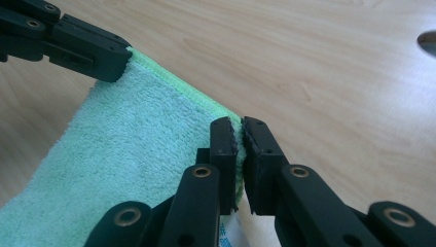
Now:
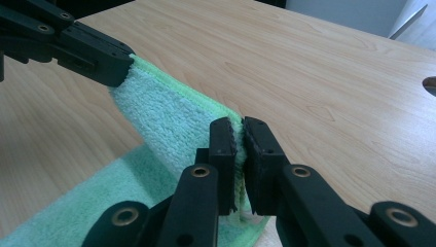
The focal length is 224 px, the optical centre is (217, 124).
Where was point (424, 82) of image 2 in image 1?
[419, 39]
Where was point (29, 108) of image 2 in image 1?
out of view
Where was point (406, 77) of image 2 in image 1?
[398, 35]
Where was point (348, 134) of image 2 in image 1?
[326, 115]
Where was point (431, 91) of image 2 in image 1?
[428, 49]
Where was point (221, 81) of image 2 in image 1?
[177, 63]
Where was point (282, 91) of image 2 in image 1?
[249, 68]
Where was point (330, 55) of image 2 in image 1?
[308, 16]
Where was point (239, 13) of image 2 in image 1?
out of view
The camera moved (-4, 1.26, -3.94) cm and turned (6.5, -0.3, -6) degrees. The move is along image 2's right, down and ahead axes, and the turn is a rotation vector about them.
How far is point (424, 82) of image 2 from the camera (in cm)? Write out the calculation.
Match in image 1: (419, 39)
Lens distortion: small
Without the rotation = (419, 39) rotated by (-6.5, 0.3, 6) degrees = (421, 87)
Disparity in y = 87 - 82 = 5 px, too small to triangulate
Depth by eye ~ 26.0 cm
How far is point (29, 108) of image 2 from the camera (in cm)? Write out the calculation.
Match in image 1: out of view, so can't triangulate
Depth by eye ~ 25.9 cm
